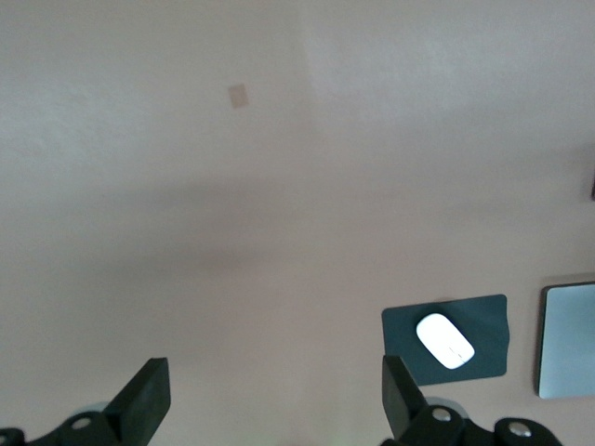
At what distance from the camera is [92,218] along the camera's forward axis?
54.4 centimetres

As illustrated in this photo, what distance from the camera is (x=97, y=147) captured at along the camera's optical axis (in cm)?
51.4

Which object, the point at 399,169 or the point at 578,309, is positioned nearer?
the point at 399,169

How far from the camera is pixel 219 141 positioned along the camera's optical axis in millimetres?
512

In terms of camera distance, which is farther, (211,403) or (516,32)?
(211,403)

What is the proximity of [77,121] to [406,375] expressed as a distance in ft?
1.813

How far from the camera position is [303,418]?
25.54 inches

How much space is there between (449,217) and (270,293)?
30.1 cm

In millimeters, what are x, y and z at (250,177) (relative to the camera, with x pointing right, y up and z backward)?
(-73, 72, -526)

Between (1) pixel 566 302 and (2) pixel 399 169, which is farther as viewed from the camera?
(1) pixel 566 302

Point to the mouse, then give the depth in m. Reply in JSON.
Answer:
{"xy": [444, 340], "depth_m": 0.576}

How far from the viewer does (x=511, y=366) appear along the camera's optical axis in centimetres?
61.4

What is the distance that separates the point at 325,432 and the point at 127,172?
0.563m

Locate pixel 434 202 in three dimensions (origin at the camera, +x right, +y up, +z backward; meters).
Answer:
(0.200, 0.037, -0.535)

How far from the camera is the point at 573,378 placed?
61.4 centimetres

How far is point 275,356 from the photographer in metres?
0.611

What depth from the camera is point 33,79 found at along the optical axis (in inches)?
19.20

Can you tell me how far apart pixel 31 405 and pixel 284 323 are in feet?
1.596
